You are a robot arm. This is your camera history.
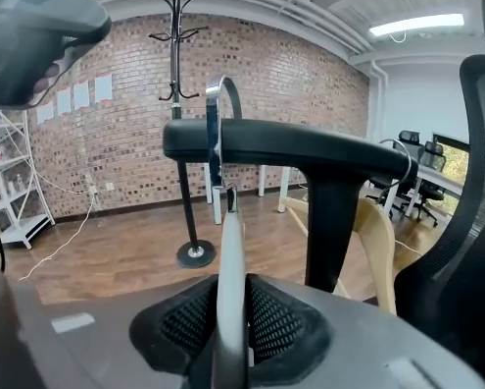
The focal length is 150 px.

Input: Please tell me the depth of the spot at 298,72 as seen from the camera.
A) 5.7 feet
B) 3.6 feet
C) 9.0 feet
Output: A
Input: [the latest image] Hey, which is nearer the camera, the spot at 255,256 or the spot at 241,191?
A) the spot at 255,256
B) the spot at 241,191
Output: A
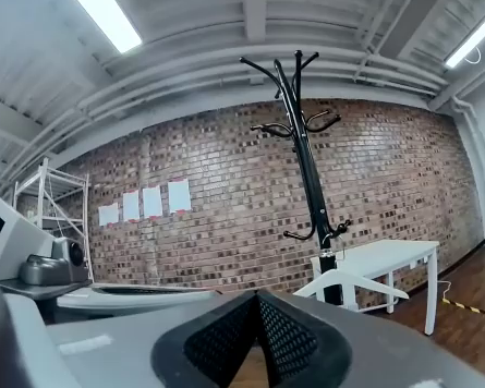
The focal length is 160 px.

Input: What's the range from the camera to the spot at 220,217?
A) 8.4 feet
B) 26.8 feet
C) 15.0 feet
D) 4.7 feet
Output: D
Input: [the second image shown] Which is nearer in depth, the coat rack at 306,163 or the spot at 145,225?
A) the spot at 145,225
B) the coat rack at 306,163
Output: B
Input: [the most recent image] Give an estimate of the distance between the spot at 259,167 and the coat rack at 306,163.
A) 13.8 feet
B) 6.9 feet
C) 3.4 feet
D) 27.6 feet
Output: C
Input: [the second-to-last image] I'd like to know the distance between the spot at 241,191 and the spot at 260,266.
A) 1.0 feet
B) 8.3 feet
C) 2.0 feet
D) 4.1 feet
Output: D
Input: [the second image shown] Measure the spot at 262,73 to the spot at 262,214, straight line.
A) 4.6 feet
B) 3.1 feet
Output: A
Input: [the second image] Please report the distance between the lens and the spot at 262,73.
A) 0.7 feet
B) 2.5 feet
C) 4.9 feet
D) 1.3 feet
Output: C
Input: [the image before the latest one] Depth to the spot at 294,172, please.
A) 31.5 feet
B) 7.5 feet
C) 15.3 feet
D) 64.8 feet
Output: B
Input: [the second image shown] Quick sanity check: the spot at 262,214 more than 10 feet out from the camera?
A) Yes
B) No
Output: B
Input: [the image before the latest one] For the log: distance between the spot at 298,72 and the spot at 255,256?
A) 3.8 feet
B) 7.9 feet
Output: B
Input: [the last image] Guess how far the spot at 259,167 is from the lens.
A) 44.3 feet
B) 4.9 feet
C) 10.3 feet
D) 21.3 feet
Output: B
